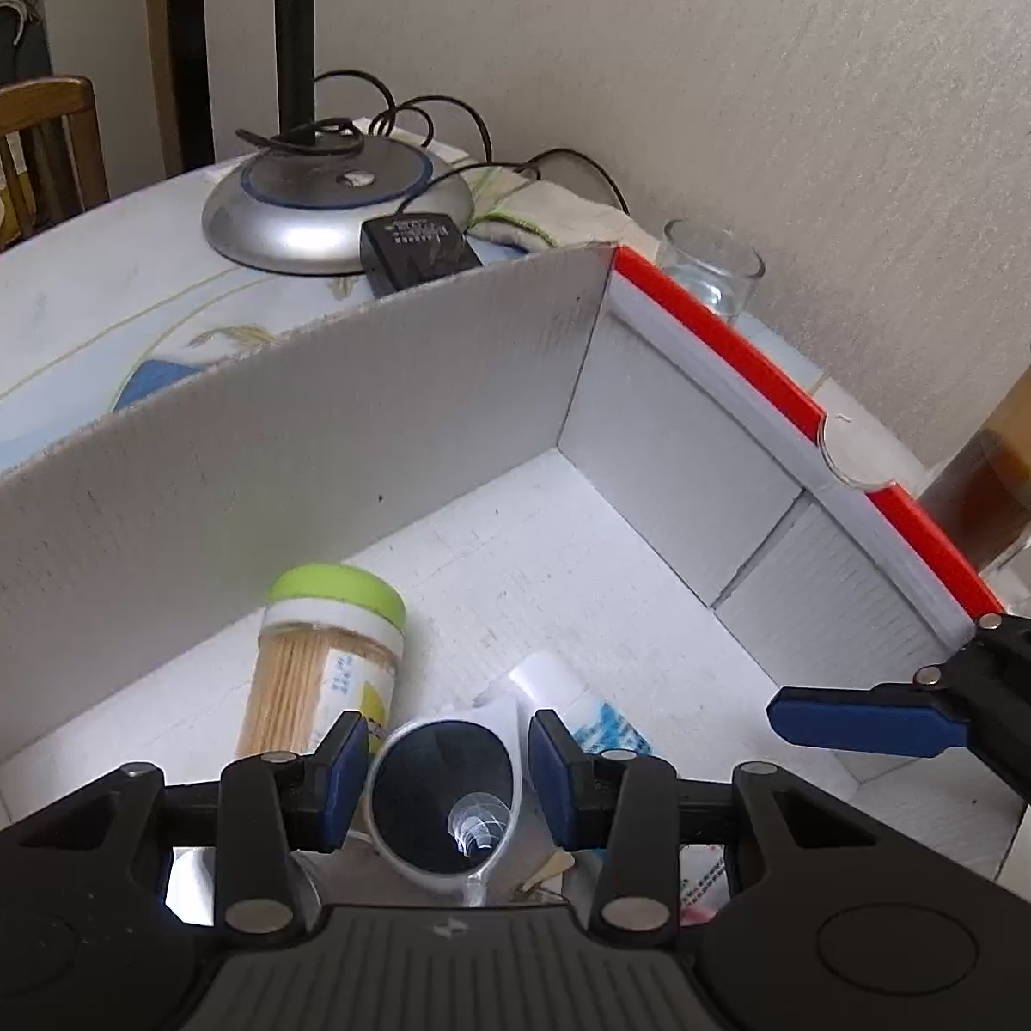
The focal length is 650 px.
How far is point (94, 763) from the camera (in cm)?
19.5
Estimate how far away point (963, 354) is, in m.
0.32
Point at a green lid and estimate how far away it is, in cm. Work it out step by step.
Position in the image: (323, 579)
Edge pixels: (279, 578), (404, 604)
Size in the image = √((404 - 279)² + (604 - 578)²) = 128 px
True size ≈ 4.0 cm
Distance = focal length · true size / size in the image = 650 · 4.0 / 128 = 20.3 cm
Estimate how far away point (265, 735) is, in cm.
16.8
